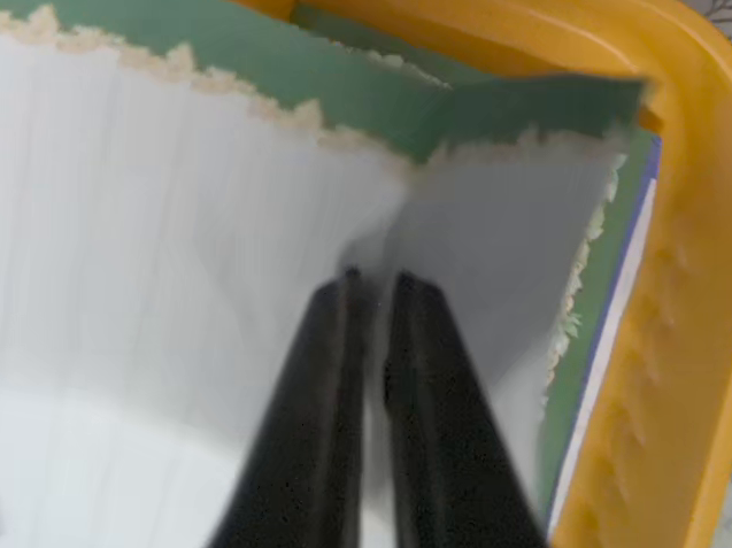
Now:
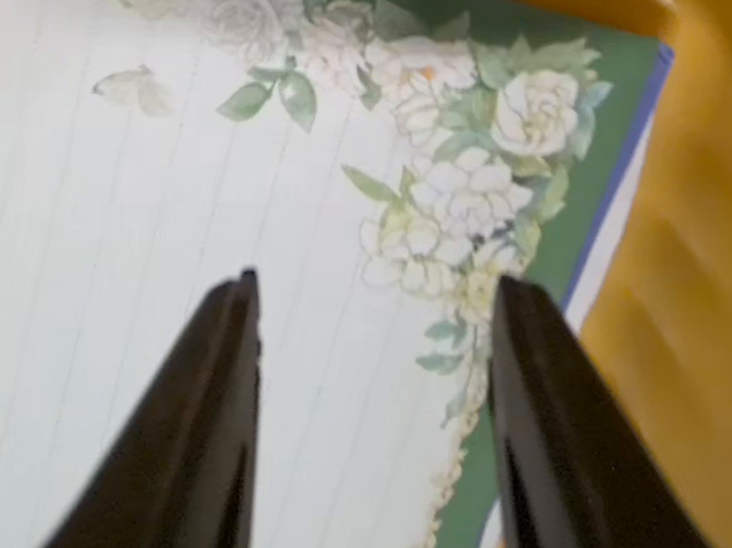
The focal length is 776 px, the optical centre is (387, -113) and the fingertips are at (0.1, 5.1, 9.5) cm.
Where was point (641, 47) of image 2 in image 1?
[642, 135]
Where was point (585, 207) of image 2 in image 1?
[616, 234]
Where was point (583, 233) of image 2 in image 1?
[617, 252]
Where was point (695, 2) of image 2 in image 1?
[671, 111]
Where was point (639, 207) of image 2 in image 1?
[650, 238]
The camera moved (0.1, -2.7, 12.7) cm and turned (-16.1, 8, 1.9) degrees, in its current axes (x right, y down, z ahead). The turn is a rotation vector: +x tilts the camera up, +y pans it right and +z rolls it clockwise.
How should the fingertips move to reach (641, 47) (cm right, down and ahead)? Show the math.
Same point in image 1: (642, 135)
Lens distortion: small, but non-square pixels can throw off triangulation
Depth ≈ 13.6 cm
Right of the camera ≈ 4.5 cm
Down from the camera ≈ 2.6 cm
Offset = (right, down, depth) - fingertips = (4.5, 2.6, 13.6) - (0.1, 5.1, 9.5) = (4.4, -2.5, 4.1) cm
Is that point where the fingertips would close? no
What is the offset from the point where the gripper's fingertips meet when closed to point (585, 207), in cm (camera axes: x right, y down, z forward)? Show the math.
Same point in image 1: (616, 234)
Lens distortion: small
With the camera's turn undone = (616, 234) rotated by (16.1, -8, -1.9) degrees = (496, -16)
Parallax in y = -16 - 207 = -223 px
Pixels from centre = -16 - (-113) = 97 px
Depth = (focal length · move down - pixels from centre · move ahead) / parallax = (776 · (-2.7) - 97 · 12.7) / (-223) = (-2095.2 - 1231.9) / (-223) = -3327.1 / (-223) = 14.9 cm
Right of the camera ≈ 3.8 cm
Down from the camera ≈ 5.7 cm
Offset = (right, down, depth) - fingertips = (3.8, 5.7, 14.9) - (0.1, 5.1, 9.5) = (3.7, 0.6, 5.4) cm
Is that point where the fingertips would close? no
